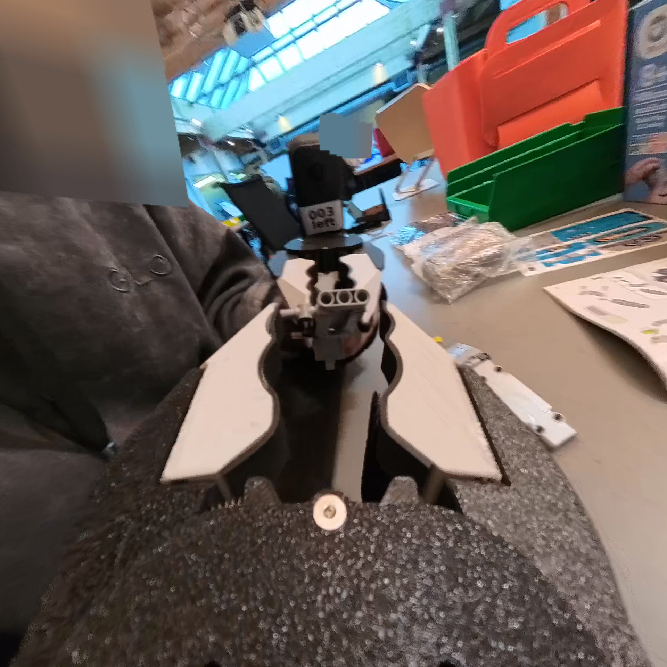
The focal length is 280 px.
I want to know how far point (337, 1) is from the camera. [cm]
468.8
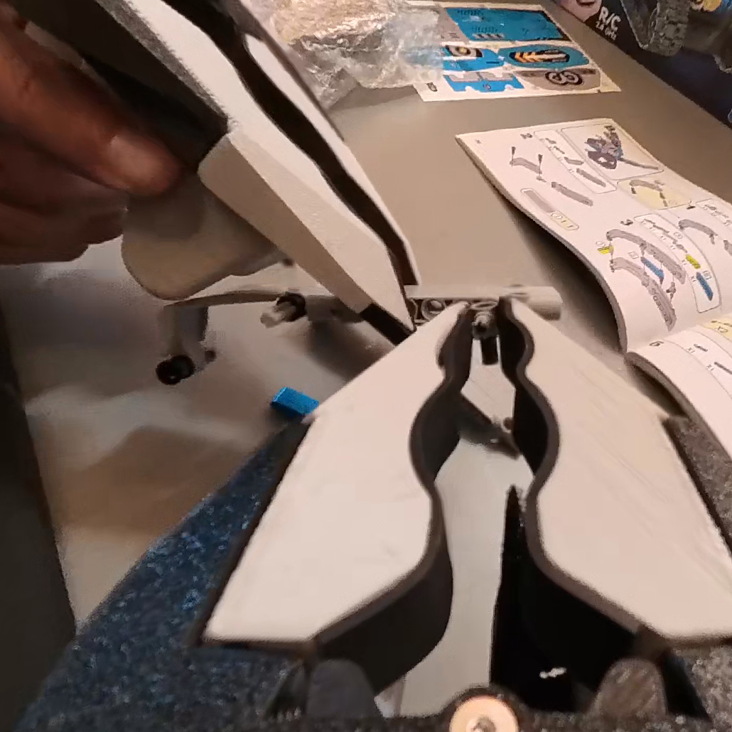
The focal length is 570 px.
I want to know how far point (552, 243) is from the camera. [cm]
30.4
